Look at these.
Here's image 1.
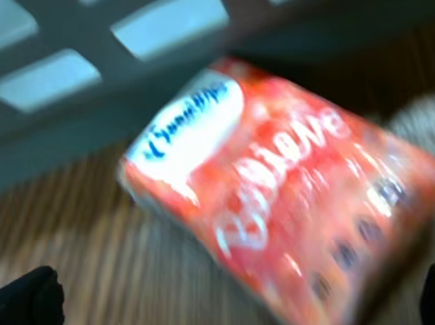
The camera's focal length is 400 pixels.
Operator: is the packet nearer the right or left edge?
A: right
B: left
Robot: A
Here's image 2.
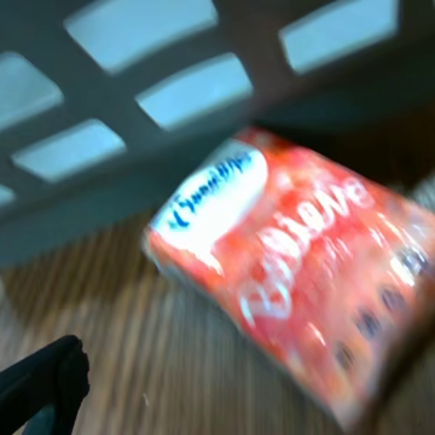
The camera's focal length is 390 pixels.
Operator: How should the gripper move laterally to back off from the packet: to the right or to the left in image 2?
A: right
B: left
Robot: B
